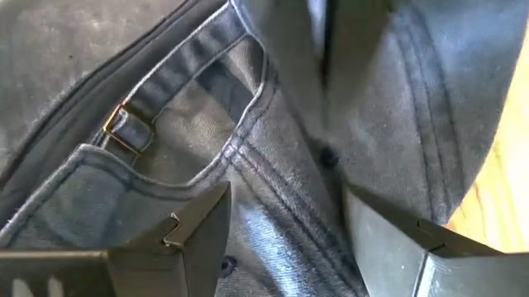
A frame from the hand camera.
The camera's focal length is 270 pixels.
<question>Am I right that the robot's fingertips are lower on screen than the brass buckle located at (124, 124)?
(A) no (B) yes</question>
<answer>B</answer>
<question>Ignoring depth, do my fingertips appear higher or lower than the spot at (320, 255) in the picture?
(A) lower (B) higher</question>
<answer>B</answer>
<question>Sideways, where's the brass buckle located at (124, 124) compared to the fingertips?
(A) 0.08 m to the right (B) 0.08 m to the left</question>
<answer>B</answer>
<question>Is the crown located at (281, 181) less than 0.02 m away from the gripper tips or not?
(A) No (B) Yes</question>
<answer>B</answer>
